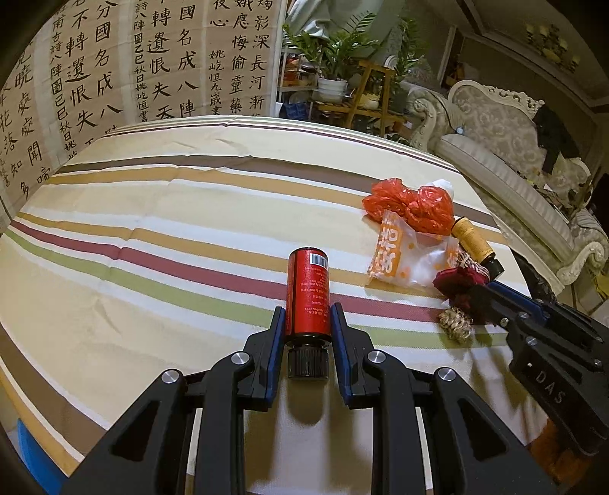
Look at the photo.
**Question:** What's the distance to the spot at x=228, y=117 from the camera position? Give it in m.
**Answer:** 0.356

**Question:** Is the spot at x=315, y=447 farther from the camera than the spot at x=213, y=205, or is it the other way around?
**Answer:** spot at x=213, y=205

**Question:** Camera distance of the spot at x=477, y=299? Give it in m.
**Answer:** 0.122

**Question:** Find the distance between the spot at x=439, y=137 and the camera. Give it in m.
**Answer:** 1.247

**Question:** Can you tell me whether the spot at x=384, y=233 or the spot at x=448, y=79 is closer to the camera?
**Answer:** spot at x=384, y=233

